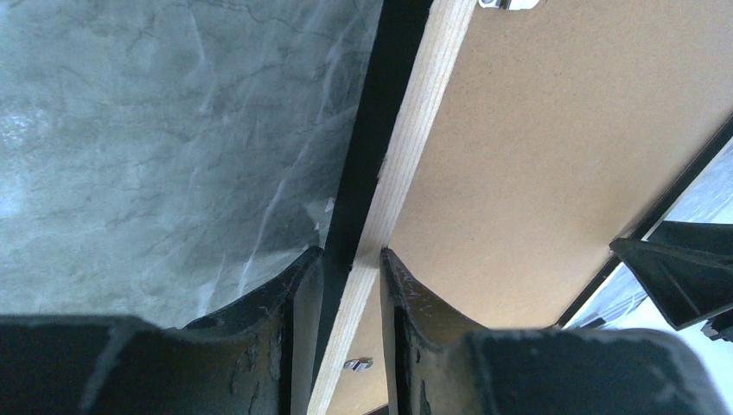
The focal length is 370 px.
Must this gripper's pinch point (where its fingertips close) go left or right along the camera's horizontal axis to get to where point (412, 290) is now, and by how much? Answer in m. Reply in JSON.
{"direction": "right", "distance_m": 0.018}

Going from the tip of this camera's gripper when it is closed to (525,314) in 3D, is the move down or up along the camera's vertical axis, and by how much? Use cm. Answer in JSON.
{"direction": "down", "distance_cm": 7.8}

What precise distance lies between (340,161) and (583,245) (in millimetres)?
247

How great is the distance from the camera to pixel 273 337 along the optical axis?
7.2 centimetres

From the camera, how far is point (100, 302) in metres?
0.12

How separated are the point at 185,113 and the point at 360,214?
0.07m

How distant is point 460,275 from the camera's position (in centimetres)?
22.0

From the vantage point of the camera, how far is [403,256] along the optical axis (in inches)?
7.05

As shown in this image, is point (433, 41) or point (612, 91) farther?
point (612, 91)

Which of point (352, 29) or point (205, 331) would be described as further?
point (352, 29)

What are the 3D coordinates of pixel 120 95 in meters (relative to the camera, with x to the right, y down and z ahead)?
(-0.058, -0.027, 0.087)

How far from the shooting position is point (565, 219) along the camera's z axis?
0.797ft

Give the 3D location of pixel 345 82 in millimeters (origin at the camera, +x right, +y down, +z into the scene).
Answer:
(-6, -39, 115)

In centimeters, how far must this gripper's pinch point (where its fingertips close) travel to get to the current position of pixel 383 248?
1.3

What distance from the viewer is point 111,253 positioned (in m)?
0.11

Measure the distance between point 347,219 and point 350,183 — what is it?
15 mm

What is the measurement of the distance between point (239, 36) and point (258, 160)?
3.7cm

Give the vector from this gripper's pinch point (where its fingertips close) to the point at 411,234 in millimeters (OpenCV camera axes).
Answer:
(27, -6, 21)

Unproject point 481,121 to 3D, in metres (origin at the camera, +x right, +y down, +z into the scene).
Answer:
(0.045, -0.034, 0.145)

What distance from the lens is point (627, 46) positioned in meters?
0.16

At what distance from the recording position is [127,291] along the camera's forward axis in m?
0.12

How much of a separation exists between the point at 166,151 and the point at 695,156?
37.9cm

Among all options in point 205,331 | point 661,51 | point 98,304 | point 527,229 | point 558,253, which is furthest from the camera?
point 558,253

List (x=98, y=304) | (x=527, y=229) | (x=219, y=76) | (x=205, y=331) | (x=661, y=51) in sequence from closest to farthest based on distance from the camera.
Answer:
(x=205, y=331) → (x=219, y=76) → (x=98, y=304) → (x=661, y=51) → (x=527, y=229)

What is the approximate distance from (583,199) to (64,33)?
258 millimetres

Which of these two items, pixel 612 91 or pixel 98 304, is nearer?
pixel 98 304

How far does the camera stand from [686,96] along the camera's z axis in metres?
0.22
